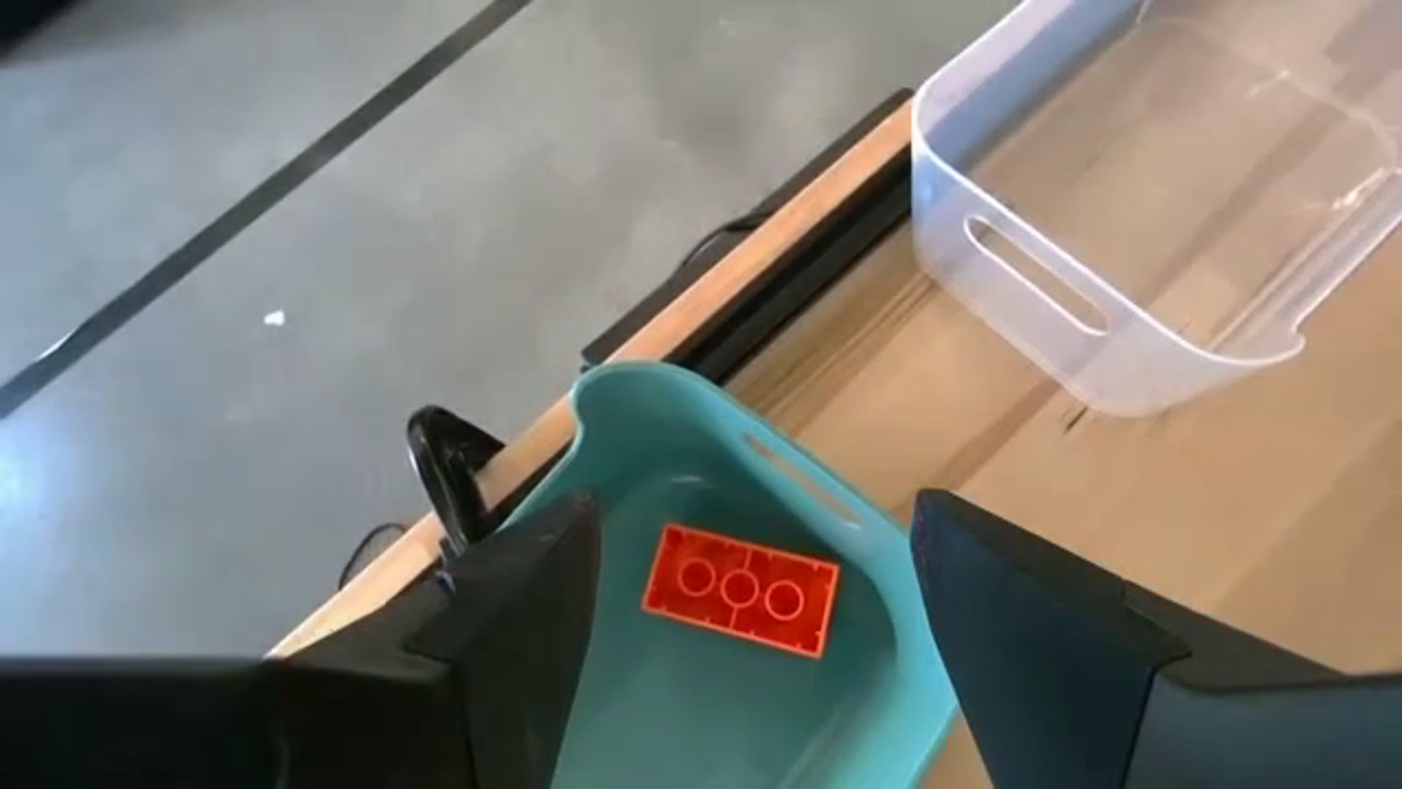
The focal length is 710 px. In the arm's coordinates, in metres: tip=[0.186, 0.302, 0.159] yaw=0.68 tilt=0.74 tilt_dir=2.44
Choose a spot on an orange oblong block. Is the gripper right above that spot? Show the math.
Orange oblong block: pixel (748, 590)
Going straight down, the gripper lands at: (813, 610)
Error right in the picture ≈ -0.022 m
Error up in the picture ≈ 0.008 m
Picture right, in the arm's axes = (cos(yaw), sin(yaw)) = (cos(0.68), sin(0.68)) = (0.778, 0.629)
Picture up, in the arm's axes = (-sin(yaw), cos(yaw)) = (-0.629, 0.778)
Move = error right × picture right + error up × picture up = -0.022 × (0.778, 0.629) + 0.008 × (-0.629, 0.778) = (-0.022, -0.008) m
Goal = tip + move = (0.186, 0.302) + (-0.022, -0.008) = (0.164, 0.294) m
Distance to move = √((-0.022)² + (-0.008)²) = 0.023 m
Lined up (within 0.02 m)? 0.023 ≥ 0.02, so no
